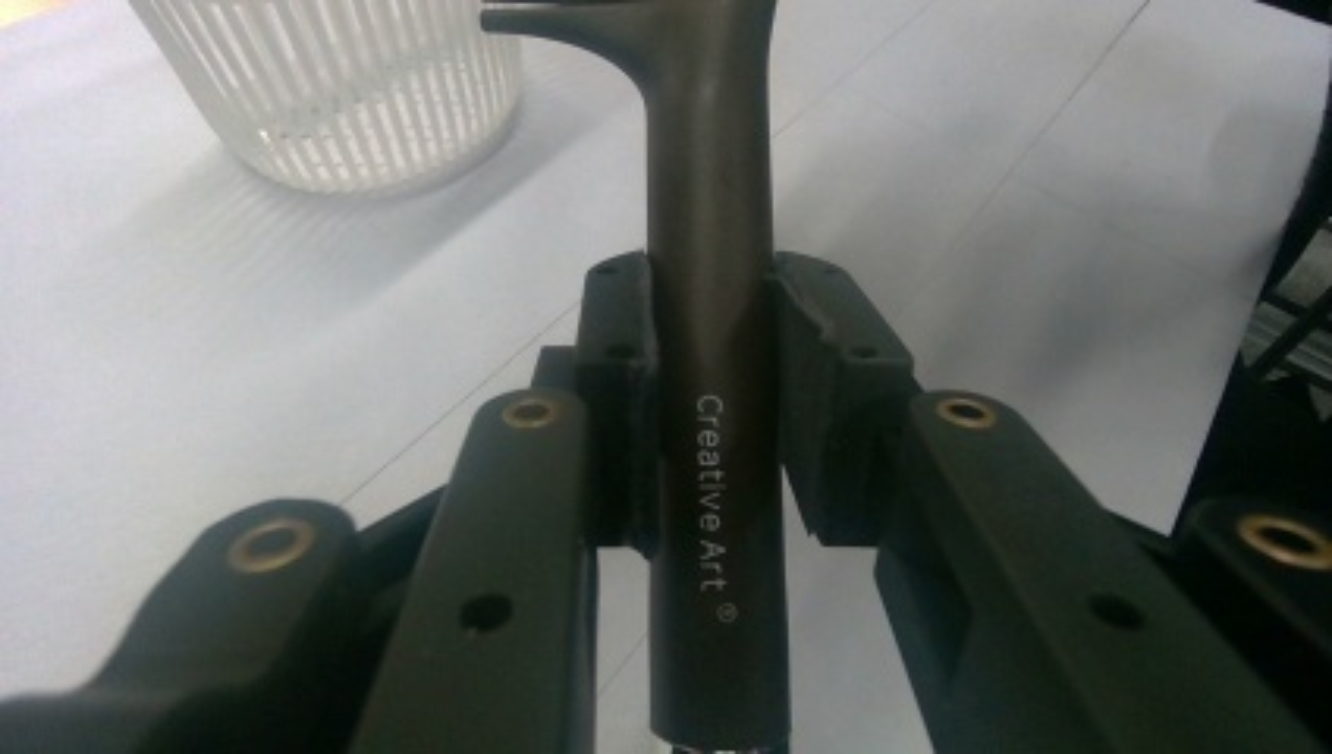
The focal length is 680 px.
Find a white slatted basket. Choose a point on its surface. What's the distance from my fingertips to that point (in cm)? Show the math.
Where the fingertips would meet: pixel (696, 347), depth ≈ 10.8 cm
White slatted basket: pixel (359, 92), depth ≈ 22.5 cm
Forward = object depth - fingertip depth = 22.5 - 10.8 = 11.7 cm
Right of the fingertips ≈ -10.7 cm
Down from the fingertips ≈ -9.0 cm
Distance = √(forward² + right² + down²) = √(11.7² + (-10.7)² + (-9.0)²) = 18.2 cm
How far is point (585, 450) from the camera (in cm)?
7.2
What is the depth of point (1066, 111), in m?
0.335
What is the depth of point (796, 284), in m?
0.092
